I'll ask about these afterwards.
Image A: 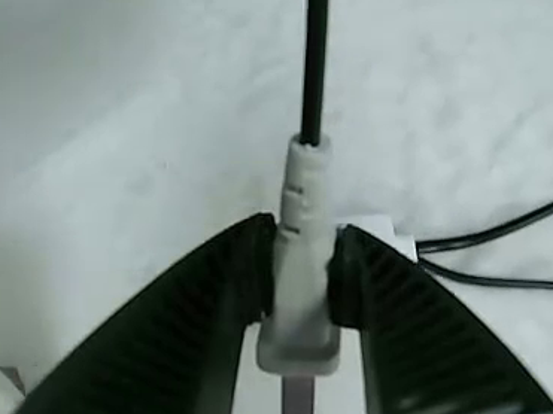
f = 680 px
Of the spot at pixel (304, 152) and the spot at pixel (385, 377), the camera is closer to the spot at pixel (385, 377).
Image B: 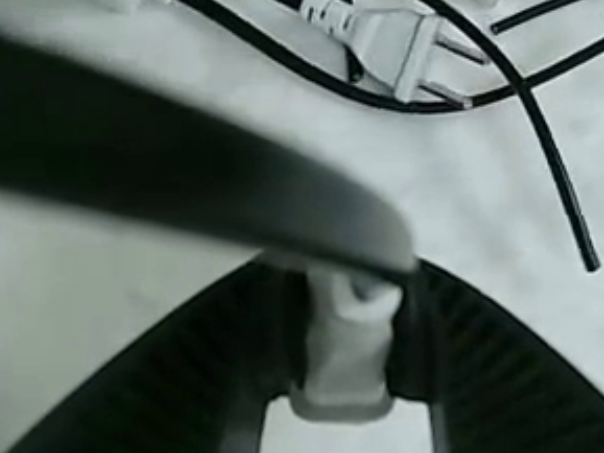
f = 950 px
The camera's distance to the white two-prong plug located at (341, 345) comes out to 12 cm.
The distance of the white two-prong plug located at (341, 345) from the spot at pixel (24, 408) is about 13 cm.
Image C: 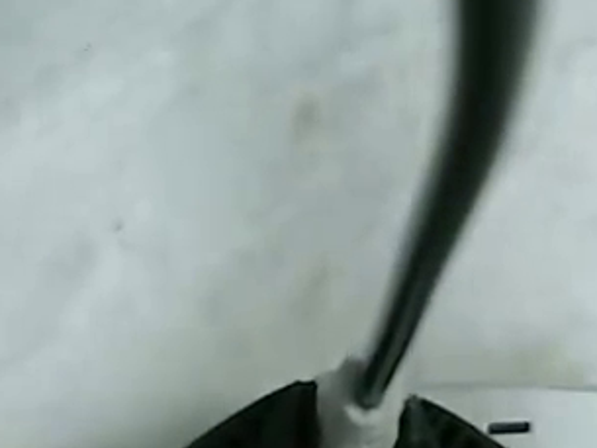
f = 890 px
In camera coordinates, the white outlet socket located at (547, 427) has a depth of 15 cm.
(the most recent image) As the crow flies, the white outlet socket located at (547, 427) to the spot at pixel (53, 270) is 11 cm.
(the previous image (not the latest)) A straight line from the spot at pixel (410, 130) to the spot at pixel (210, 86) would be 6 cm long.
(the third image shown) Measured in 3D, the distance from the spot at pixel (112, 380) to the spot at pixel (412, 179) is 8 cm.
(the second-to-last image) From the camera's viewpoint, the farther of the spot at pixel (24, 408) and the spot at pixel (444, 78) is the spot at pixel (444, 78).
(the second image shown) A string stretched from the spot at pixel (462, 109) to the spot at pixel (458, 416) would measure 16 cm.
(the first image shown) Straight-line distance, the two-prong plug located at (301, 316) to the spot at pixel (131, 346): 4 cm.
